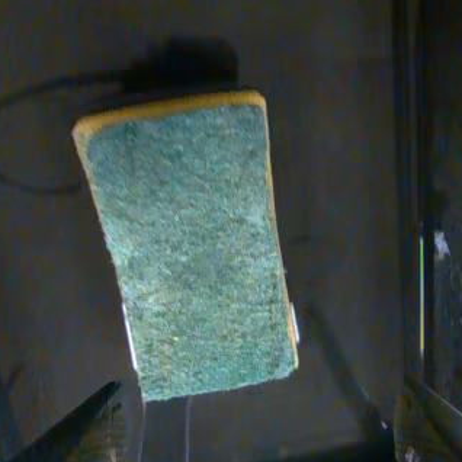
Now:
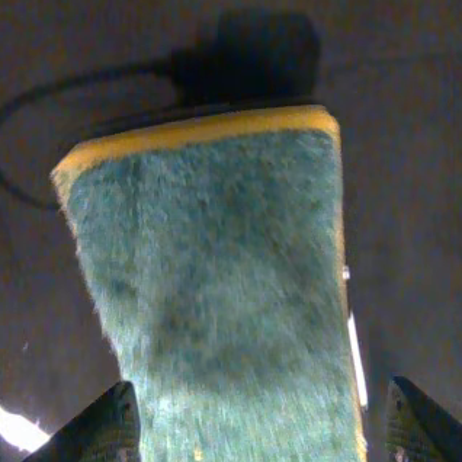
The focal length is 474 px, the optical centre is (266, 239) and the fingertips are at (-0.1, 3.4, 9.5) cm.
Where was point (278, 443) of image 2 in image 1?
[232, 324]
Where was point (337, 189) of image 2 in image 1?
[266, 142]
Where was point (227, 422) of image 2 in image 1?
[196, 312]
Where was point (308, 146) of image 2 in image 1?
[246, 113]
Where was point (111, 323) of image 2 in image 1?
[114, 238]
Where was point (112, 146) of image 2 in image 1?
[114, 114]
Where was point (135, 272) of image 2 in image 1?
[131, 202]
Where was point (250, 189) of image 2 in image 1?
[209, 143]
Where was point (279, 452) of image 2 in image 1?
[233, 330]
